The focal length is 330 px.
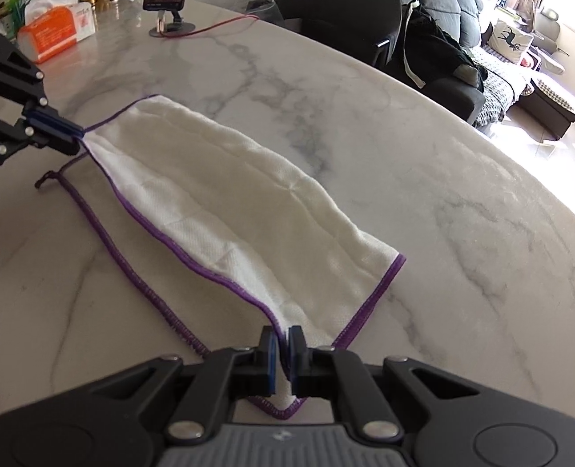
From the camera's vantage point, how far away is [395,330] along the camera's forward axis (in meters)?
0.208

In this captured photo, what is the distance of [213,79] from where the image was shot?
0.376m

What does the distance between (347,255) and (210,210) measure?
0.333 feet

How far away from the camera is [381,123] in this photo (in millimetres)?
357

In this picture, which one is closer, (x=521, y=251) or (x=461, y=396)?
(x=461, y=396)

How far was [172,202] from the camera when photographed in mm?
231

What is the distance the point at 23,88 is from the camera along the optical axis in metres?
0.183

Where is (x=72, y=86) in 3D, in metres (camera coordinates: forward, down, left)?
(0.354, -0.208, 0.294)

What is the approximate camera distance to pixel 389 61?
0.943 m

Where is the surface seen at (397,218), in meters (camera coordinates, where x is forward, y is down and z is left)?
(0.269, -0.013, -0.093)

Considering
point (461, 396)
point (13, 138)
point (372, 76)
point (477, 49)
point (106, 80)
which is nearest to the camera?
point (461, 396)

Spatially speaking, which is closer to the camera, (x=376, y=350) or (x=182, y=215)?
(x=376, y=350)

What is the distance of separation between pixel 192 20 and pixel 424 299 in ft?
2.006

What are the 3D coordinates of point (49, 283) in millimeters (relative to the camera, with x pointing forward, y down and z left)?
(193, 34, 173)

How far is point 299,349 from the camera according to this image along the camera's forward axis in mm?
105

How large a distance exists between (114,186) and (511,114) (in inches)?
119.17

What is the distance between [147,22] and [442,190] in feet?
1.969

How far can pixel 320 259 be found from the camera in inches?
7.40

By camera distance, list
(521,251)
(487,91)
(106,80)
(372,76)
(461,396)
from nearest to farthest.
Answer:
(461,396), (521,251), (106,80), (372,76), (487,91)

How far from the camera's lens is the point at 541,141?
2.089m

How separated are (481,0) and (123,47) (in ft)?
10.633

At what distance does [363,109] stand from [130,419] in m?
0.387
